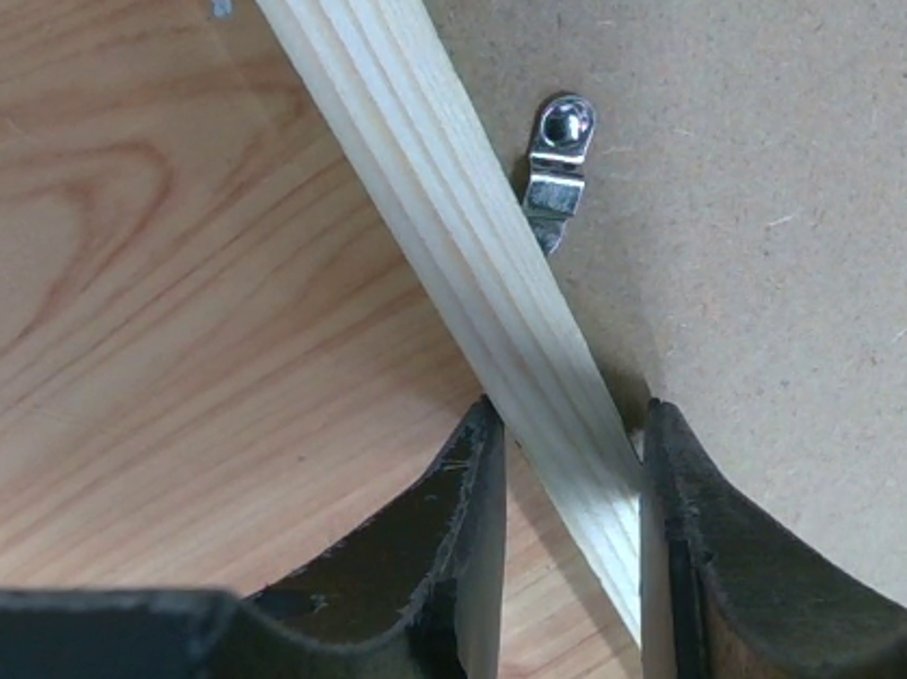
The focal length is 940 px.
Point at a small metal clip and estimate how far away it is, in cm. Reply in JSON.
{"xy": [563, 120], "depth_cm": 12.6}
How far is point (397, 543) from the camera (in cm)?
8.8
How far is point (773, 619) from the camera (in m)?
0.07
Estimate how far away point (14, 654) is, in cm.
3.3
